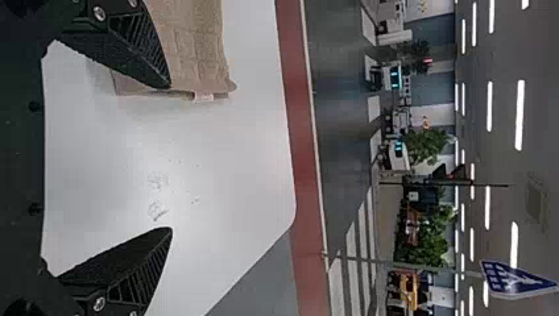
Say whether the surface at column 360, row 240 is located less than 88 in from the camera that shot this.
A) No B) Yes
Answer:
A
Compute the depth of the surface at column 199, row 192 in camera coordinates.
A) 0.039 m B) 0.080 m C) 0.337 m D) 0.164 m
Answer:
C
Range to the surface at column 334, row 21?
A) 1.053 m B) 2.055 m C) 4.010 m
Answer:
C
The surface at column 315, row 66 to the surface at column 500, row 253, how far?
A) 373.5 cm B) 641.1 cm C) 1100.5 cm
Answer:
B
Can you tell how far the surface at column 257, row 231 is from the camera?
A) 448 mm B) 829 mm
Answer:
A
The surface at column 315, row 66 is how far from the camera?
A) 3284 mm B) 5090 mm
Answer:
A
